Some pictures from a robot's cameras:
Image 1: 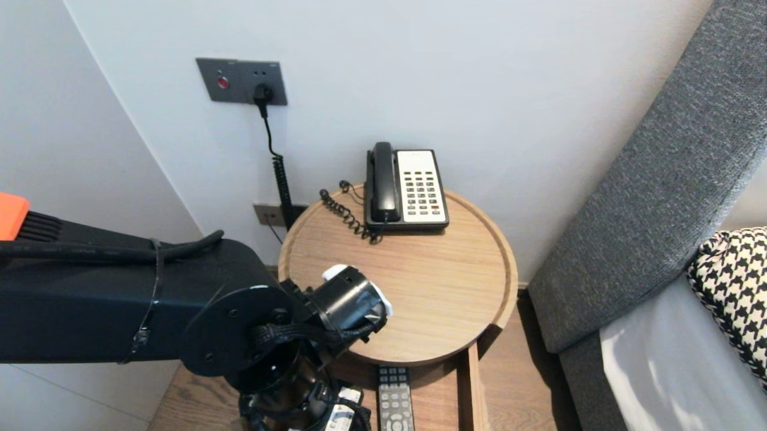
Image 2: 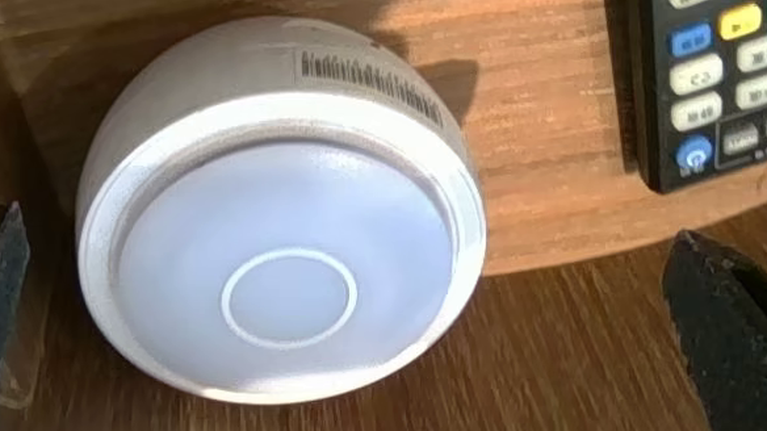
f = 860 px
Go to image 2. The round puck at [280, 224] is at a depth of 15.3 centimetres.
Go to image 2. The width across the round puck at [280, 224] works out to 7.6 centimetres.
